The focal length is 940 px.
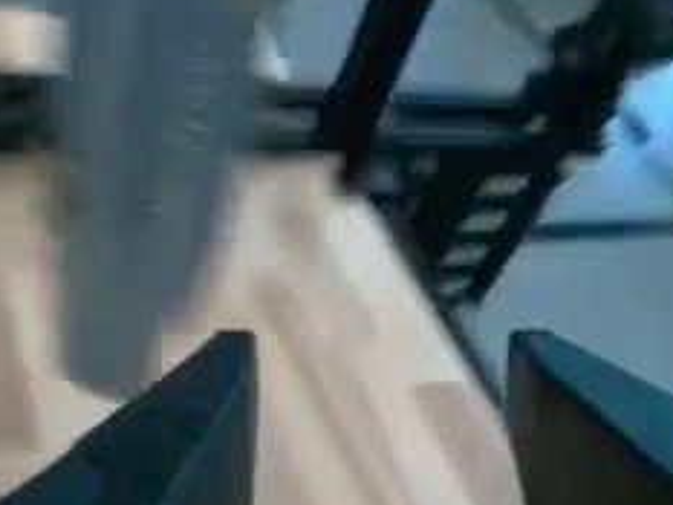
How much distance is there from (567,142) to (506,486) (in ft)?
1.322

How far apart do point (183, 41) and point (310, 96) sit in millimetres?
621

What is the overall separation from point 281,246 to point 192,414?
1.839 ft

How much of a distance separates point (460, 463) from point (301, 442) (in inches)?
3.84

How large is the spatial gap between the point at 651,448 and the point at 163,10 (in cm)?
8.3

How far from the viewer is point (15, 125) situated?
1.989 feet

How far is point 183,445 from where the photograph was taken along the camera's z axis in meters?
0.074

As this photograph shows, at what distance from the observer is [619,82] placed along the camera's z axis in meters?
0.816

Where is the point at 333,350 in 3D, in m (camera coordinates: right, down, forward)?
(-0.002, 0.060, 0.585)

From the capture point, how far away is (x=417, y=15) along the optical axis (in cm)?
66.3

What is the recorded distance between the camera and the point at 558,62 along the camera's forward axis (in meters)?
0.842

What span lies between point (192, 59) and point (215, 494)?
0.228ft

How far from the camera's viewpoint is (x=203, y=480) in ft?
0.241

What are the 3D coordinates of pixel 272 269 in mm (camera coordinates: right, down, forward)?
(-43, 11, 620)

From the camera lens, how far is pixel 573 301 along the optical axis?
7.552 ft

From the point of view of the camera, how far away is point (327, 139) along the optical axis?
73.7cm

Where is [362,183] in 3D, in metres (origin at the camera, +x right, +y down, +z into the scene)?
(0.019, -0.054, 0.722)

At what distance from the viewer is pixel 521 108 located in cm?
86.8
